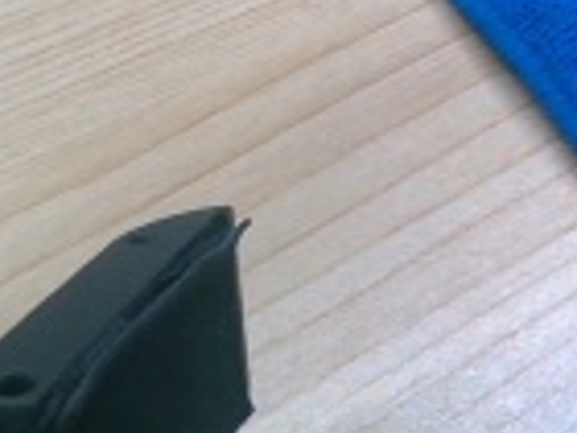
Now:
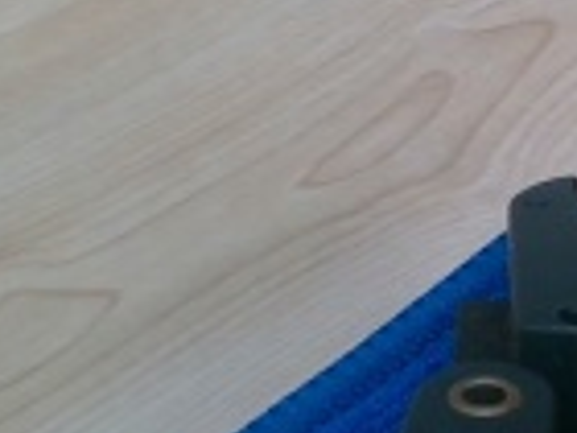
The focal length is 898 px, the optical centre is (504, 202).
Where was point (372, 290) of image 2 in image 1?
out of view
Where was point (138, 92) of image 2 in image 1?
out of view
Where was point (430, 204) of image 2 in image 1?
out of view
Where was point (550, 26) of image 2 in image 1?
out of view
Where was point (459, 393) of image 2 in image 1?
on the gripper
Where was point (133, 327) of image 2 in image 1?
out of view
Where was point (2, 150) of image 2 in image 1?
out of view
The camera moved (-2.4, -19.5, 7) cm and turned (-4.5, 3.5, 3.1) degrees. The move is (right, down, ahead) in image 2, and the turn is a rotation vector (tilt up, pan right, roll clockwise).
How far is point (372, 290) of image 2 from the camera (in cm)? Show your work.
Same point in image 1: out of view, so can't triangulate
Estimated depth: about 15.9 cm
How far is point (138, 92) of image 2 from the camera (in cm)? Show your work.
Same point in image 1: out of view, so can't triangulate
Estimated depth: about 17.5 cm
